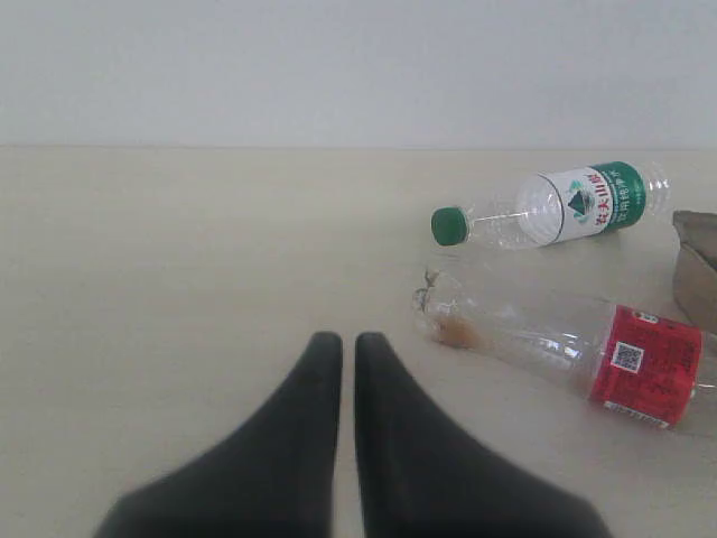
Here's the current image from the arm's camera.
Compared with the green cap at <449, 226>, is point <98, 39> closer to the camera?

Nope.

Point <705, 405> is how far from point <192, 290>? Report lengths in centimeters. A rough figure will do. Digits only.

37

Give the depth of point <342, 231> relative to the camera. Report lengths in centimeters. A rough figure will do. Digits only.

53

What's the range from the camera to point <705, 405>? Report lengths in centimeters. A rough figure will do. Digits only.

35

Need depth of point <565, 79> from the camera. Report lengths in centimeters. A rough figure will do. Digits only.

63

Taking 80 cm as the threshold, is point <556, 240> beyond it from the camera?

Nope.

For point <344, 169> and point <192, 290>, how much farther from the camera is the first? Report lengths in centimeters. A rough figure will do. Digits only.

19

